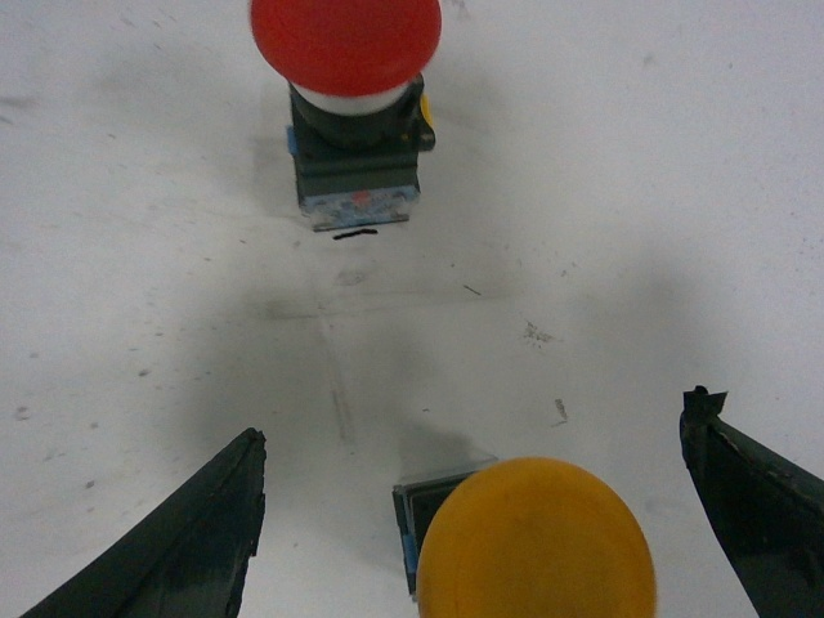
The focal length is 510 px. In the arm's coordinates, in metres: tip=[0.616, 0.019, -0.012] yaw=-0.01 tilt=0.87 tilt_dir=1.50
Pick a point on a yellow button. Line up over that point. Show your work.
Yellow button: pixel (534, 542)
Spot straight below the gripper: (423, 452)
Offset right in the image ≈ 0.010 m
Offset up in the image ≈ -0.019 m
Image right, in the arm's axes = (cos(yaw), sin(yaw)) = (cos(-0.01), sin(-0.01)) = (1.000, -0.010)
Image up, in the arm's axes = (-sin(yaw), cos(yaw)) = (0.010, 1.000)
Move = offset right * image right + offset up * image up = 0.010 * (1.000, -0.010) + (-0.019) * (0.010, 1.000) = (0.010, -0.019) m
Target = tip + move = (0.616, 0.019) + (0.010, -0.019) = (0.626, 0.000) m
Distance to move = sqrt(0.010^2 + (-0.019)^2) = 0.021 m
Lined up already (within 0.02 m)? 0.021 >= 0.02, so no
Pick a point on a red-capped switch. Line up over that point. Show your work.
Red-capped switch: pixel (349, 90)
Spot straight below the gripper: (423, 452)
Offset right in the image ≈ -0.023 m
Offset up in the image ≈ 0.064 m
Image right, in the arm's axes = (cos(yaw), sin(yaw)) = (cos(-0.01), sin(-0.01)) = (1.000, -0.010)
Image up, in the arm's axes = (-sin(yaw), cos(yaw)) = (0.010, 1.000)
Move = offset right * image right + offset up * image up = -0.023 * (1.000, -0.010) + 0.064 * (0.010, 1.000) = (-0.022, 0.064) m
Target = tip + move = (0.616, 0.019) + (-0.022, 0.064) = (0.594, 0.083) m
Distance to move = sqrt((-0.022)^2 + 0.064^2) = 0.068 m
Lined up already (within 0.02 m)? 0.068 >= 0.02, so no
